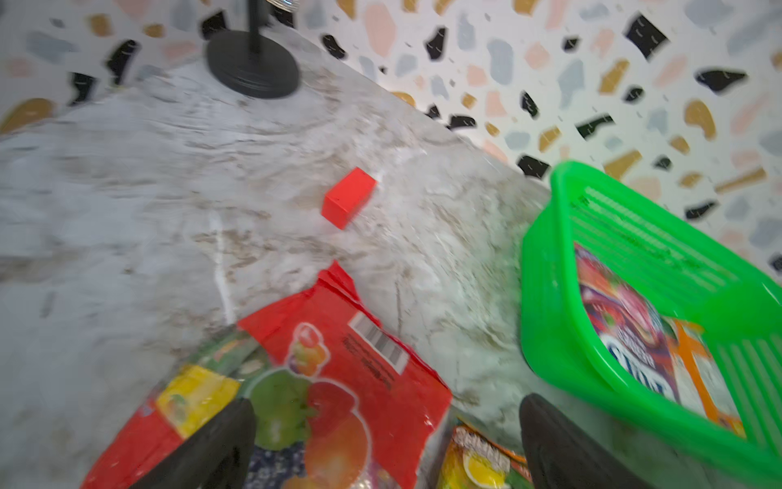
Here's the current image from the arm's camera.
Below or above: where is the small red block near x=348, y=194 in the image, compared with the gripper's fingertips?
The small red block near x=348, y=194 appears above the gripper's fingertips in the image.
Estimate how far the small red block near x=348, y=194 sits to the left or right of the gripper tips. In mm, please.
It comes to 37mm left.
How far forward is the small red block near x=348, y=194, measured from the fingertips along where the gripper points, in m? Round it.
0.20m in the pointing direction.
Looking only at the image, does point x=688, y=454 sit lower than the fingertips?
Yes.
